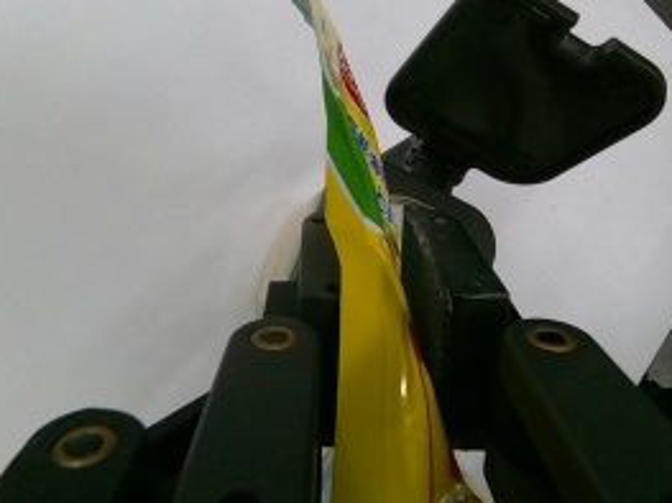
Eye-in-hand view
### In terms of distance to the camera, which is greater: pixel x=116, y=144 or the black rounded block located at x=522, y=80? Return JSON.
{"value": "pixel x=116, y=144"}

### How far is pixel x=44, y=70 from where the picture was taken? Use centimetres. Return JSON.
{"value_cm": 25.8}

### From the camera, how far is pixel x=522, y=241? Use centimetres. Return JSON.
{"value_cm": 33.2}

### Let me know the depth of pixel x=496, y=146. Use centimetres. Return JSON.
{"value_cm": 20.6}

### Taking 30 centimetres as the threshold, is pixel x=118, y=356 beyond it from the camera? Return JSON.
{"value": false}

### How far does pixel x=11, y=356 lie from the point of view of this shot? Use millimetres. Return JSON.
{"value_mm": 237}

